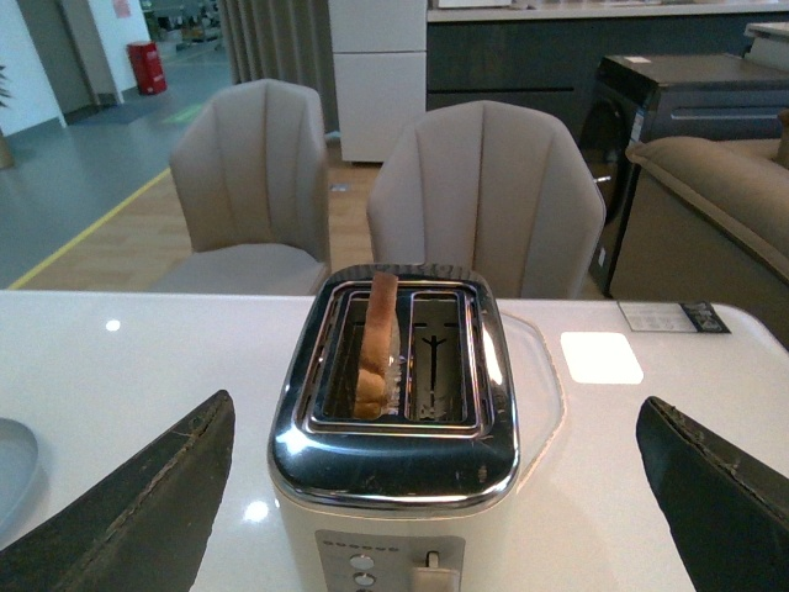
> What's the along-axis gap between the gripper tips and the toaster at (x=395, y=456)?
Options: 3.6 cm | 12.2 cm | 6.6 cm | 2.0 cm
12.2 cm
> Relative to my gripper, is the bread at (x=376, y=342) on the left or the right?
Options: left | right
left
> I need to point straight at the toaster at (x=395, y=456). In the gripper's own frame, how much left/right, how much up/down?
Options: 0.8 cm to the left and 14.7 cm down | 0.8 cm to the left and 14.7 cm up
0.8 cm to the left and 14.7 cm down
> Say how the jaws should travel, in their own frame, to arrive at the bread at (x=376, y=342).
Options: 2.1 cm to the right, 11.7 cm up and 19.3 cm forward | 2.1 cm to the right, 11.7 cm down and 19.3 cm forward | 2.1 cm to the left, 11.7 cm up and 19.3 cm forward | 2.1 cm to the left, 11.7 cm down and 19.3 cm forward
2.1 cm to the left, 11.7 cm down and 19.3 cm forward
